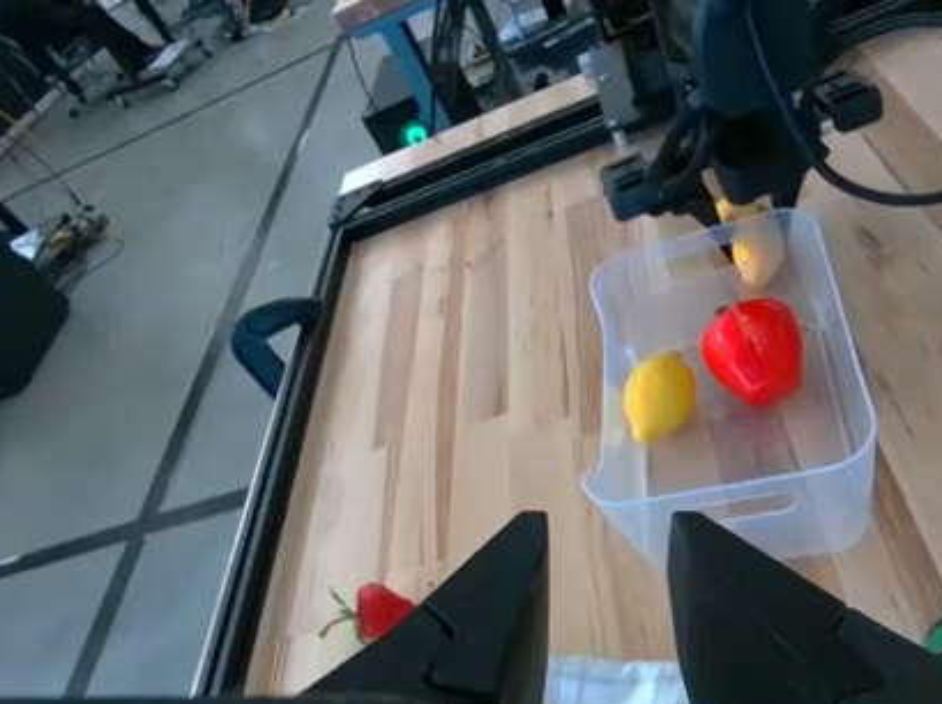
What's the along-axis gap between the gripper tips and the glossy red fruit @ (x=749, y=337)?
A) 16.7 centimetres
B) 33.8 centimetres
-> B
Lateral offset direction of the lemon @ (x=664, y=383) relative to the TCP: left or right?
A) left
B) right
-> B
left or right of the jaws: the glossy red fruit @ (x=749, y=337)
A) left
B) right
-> B
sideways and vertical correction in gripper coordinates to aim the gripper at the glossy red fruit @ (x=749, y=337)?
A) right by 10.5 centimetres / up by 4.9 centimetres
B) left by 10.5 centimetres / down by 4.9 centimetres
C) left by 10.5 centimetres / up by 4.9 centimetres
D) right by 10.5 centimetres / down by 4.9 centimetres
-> D
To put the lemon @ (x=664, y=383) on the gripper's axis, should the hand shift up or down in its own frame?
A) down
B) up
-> A
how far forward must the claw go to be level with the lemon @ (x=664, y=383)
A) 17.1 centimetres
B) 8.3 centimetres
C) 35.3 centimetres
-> C
